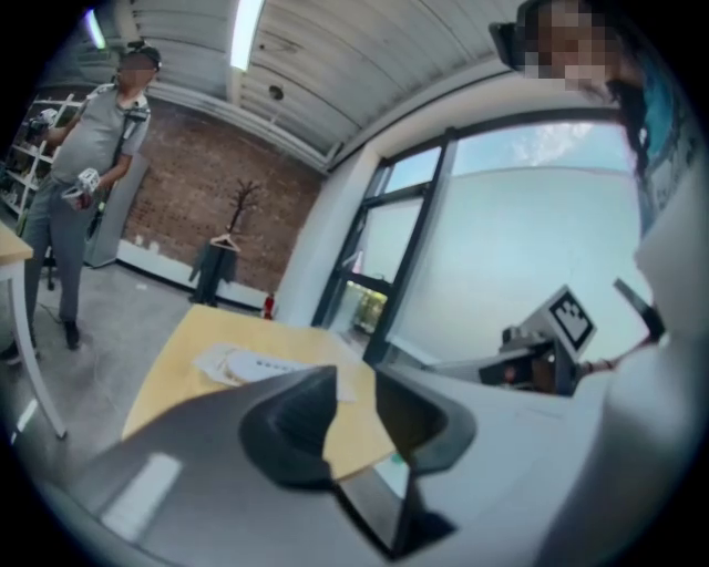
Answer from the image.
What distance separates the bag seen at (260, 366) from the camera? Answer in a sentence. The bag seen at (260, 366) appears at a camera distance of 1 foot.
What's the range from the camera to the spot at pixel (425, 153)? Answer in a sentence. The estimated depth of the spot at pixel (425, 153) from the camera is 5 feet.
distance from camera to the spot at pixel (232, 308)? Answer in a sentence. The spot at pixel (232, 308) sits 7 feet from the camera.
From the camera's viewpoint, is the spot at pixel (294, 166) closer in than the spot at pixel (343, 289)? No
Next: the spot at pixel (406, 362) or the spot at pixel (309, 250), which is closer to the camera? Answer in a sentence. From the camera's viewpoint, the closer of the spot at pixel (406, 362) and the spot at pixel (309, 250) is the spot at pixel (406, 362).
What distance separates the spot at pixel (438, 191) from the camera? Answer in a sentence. The range from the camera to the spot at pixel (438, 191) is 3 feet.
